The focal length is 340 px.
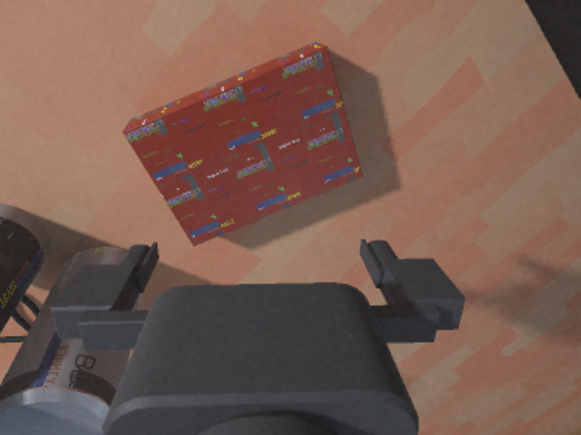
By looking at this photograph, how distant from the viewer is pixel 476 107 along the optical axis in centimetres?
28.3

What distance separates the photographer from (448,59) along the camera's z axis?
25.3 centimetres

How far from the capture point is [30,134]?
21.3 cm

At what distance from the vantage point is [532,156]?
32.7cm

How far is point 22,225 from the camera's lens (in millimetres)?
234

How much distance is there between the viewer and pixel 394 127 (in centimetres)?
27.6

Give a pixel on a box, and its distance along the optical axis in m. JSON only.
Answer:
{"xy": [249, 144], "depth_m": 0.226}

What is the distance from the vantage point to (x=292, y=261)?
1.089ft

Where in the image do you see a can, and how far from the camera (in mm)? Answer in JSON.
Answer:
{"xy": [56, 386], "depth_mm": 183}
